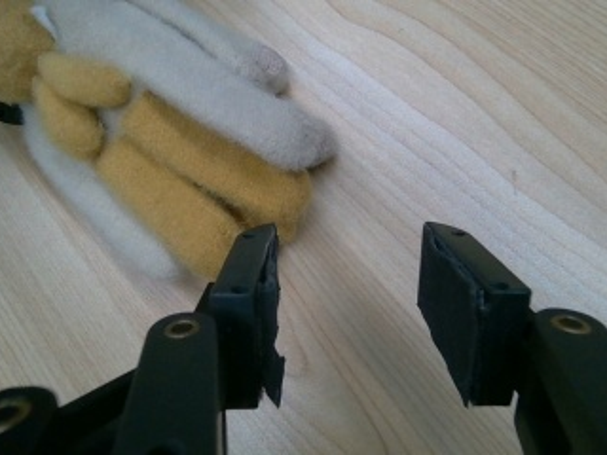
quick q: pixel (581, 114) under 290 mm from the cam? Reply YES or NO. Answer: YES
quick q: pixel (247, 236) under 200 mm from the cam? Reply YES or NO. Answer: YES
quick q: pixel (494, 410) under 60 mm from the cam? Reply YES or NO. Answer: NO
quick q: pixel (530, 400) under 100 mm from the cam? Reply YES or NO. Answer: YES
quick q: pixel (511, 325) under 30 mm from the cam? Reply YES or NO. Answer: NO
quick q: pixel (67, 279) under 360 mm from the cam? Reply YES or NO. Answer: YES
